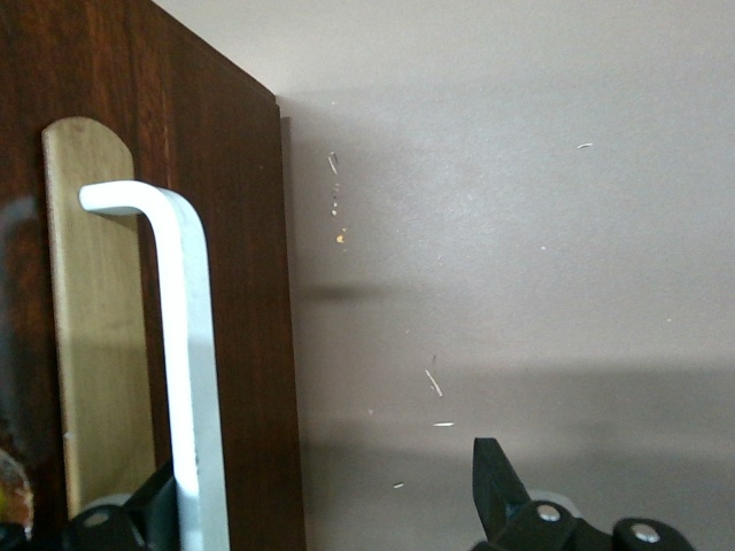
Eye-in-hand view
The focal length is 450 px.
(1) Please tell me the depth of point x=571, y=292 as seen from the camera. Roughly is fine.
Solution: roughly 23 cm
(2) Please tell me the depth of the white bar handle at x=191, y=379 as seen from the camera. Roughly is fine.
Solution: roughly 12 cm
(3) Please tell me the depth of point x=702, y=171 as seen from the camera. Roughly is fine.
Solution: roughly 21 cm
